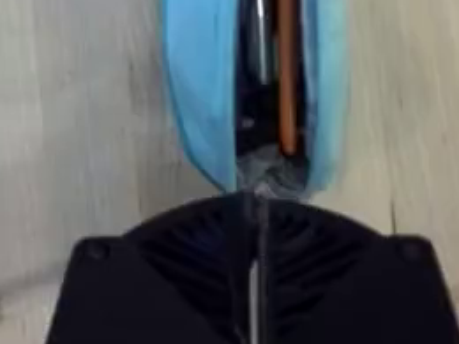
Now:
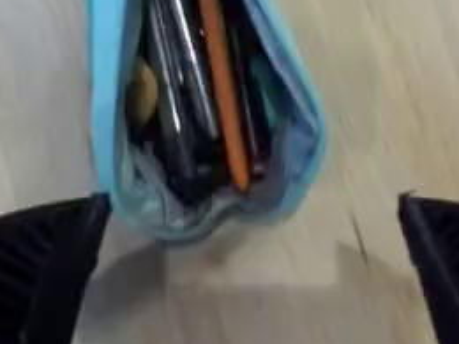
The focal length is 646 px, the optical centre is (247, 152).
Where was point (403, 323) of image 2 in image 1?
hidden
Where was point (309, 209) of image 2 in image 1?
[348, 184]
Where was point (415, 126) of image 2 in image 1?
out of view
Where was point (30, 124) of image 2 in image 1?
[71, 35]
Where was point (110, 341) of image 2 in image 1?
hidden
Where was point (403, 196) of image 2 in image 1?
moved
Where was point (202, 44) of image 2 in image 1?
out of view
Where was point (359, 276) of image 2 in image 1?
hidden
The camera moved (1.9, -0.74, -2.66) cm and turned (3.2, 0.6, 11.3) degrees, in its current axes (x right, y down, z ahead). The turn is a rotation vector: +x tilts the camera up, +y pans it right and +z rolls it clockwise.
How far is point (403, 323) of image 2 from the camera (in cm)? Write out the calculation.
Same point in image 1: hidden, so can't triangulate
Depth ≈ 37.5 cm
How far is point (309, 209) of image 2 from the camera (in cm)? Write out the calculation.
Same point in image 1: (348, 184)
Lens distortion: small
Corrected for the turn = (348, 184) rotated by (-3.2, -0.6, -11.3) degrees = (349, 200)
Parallax in x = 349 - 309 = 40 px
Pixels from centre = 349 - 247 = 102 px
Depth = (focal length * move right - pixels from centre * move ahead) / parallax = (646 * 1.9 - 102 * (-2.66)) / 40 = (1227.4 - (-271.32)) / 40 = 1498.72 / 40 = 37.5 cm
